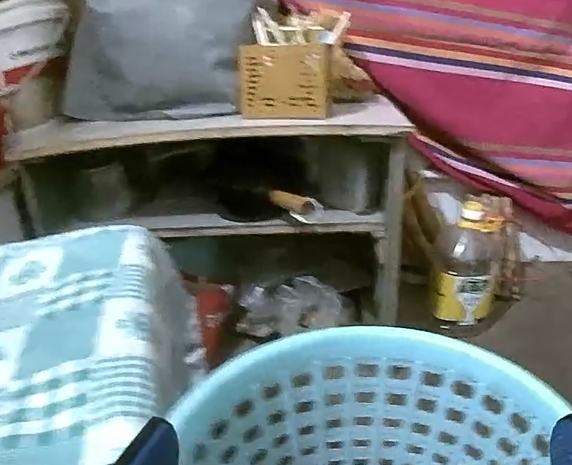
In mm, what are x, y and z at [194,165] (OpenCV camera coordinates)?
(-225, -164, 1087)

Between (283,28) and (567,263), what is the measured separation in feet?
3.920

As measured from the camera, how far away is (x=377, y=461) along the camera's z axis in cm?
32.9

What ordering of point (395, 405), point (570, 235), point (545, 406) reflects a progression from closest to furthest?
point (545, 406), point (395, 405), point (570, 235)

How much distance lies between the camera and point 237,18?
758 millimetres

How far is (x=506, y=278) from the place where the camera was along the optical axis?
3.751ft

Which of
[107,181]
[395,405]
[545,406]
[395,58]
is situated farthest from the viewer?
[395,58]

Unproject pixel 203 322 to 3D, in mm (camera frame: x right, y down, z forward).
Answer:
(-186, 195, 991)

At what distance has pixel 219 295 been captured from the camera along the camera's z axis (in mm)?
1013

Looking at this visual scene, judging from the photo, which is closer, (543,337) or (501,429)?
(501,429)

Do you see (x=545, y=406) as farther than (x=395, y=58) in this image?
No

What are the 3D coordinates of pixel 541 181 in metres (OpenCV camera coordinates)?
(0.691, -0.158, 1.106)

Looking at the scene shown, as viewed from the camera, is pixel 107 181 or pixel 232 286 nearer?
pixel 107 181

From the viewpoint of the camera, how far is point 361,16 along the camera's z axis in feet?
3.141

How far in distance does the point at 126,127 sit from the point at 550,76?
998 mm

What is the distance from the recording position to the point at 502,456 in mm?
254

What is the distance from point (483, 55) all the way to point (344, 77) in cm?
40.0

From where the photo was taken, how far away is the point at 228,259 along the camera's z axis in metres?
1.061

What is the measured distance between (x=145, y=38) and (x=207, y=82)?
0.516 feet

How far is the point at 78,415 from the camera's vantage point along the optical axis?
0.865 ft

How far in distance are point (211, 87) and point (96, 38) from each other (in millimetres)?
297

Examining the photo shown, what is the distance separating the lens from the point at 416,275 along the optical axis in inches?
45.71

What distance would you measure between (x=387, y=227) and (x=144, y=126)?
0.486m
